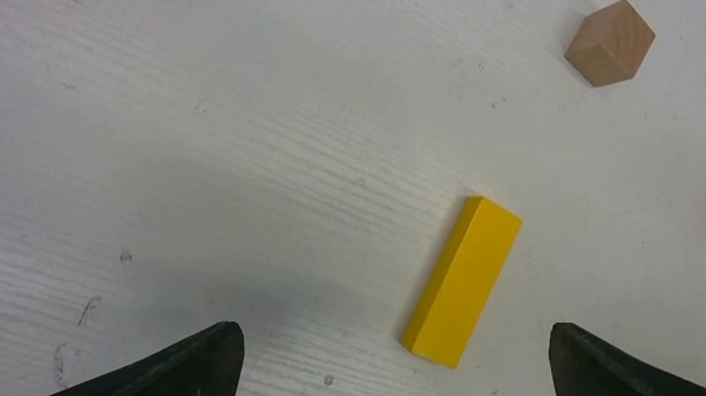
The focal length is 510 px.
If you traced a finger across the picture starting from its right side, would it hit the brown block at (610, 46) after the long yellow block at (482, 237)?
(a) no
(b) yes
Answer:
a
Starting from the middle of the photo, should the arm slide right or left to avoid the brown block at (610, 46)?
(a) right
(b) left
Answer:
b
